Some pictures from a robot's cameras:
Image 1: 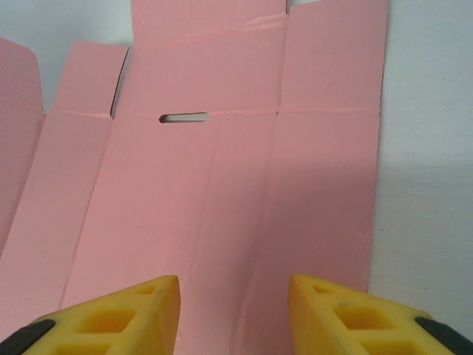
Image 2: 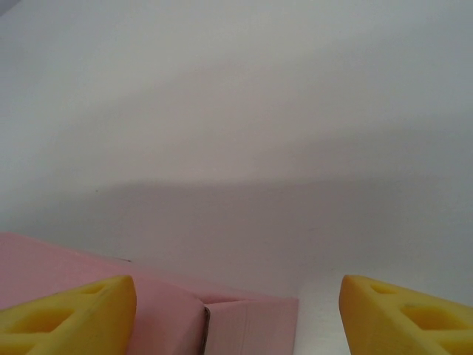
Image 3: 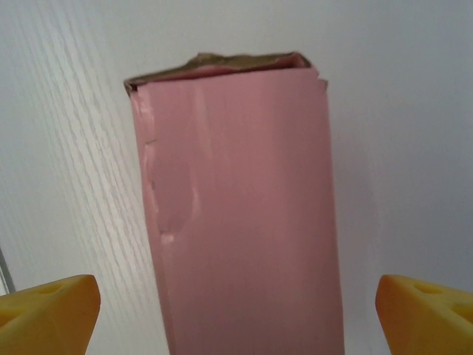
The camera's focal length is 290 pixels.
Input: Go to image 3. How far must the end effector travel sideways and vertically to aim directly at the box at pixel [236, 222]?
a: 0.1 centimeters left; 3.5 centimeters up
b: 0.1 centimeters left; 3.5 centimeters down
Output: a
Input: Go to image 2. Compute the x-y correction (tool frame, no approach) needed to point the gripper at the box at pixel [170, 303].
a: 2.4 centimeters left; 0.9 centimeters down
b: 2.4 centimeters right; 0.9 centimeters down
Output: a
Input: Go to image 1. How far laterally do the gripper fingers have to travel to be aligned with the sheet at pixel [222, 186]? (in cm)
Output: 0.7 centimeters left
